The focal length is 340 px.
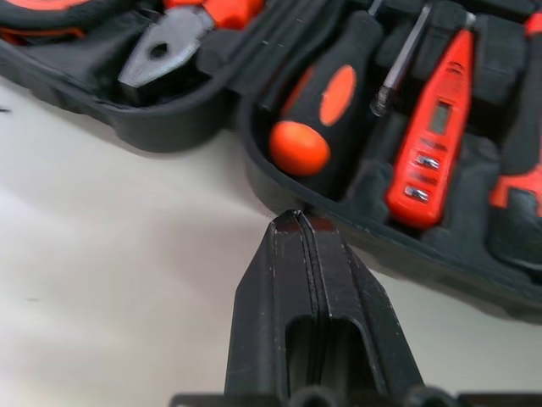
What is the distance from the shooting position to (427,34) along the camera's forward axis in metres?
0.146

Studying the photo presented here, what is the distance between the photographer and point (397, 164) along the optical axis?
0.111 metres

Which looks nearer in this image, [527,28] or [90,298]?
[90,298]

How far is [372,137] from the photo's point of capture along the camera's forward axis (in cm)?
12.3

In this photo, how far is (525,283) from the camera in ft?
0.306

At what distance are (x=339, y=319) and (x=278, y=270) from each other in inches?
0.57

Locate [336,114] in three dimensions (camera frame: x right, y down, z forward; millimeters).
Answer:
(23, -32, 117)

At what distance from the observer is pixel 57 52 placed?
12.4 centimetres

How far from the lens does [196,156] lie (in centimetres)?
12.9

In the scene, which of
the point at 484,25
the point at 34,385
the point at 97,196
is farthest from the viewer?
the point at 484,25

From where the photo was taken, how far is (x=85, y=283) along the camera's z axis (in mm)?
108

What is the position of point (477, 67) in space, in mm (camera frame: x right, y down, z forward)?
(85, -56, 135)

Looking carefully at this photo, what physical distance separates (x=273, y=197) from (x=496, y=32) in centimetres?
12.6

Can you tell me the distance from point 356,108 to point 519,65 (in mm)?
73

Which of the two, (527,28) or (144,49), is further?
(527,28)

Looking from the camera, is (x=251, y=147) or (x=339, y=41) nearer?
(x=251, y=147)

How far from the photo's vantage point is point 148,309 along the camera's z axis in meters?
0.105

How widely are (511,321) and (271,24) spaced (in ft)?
0.451

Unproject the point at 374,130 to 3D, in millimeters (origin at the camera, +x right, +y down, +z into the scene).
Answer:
(39, -28, 125)

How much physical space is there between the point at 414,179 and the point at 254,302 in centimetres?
7.1

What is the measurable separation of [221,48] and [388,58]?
70mm

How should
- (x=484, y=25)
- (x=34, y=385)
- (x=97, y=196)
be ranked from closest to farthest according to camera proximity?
1. (x=34, y=385)
2. (x=97, y=196)
3. (x=484, y=25)

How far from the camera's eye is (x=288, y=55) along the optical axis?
0.128 m
